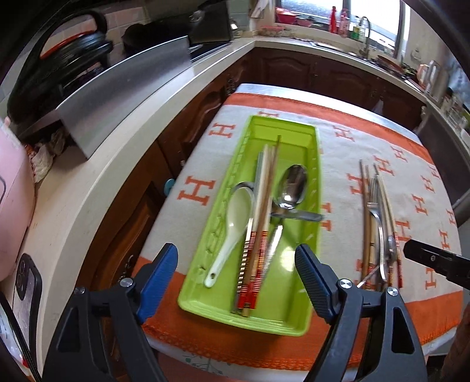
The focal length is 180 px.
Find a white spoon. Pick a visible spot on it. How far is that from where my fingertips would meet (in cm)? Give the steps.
Where the fingertips would meet: at (233, 246), depth ≈ 13.1 cm
White spoon: at (238, 210), depth ≈ 22.0 cm
Ahead = object depth − fingertip depth = 22.0 − 13.1 = 8.9 cm
Right of the fingertips ≈ 0.6 cm
Down from the fingertips ≈ -2.1 cm
Straight-line distance = √(ahead² + right² + down²) = √(8.9² + 0.6² + (-2.1)²) = 9.2 cm
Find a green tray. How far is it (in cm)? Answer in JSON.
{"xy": [283, 311], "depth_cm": 16.7}
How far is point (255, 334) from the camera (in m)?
0.156
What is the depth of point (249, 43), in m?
0.581
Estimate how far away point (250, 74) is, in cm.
76.5
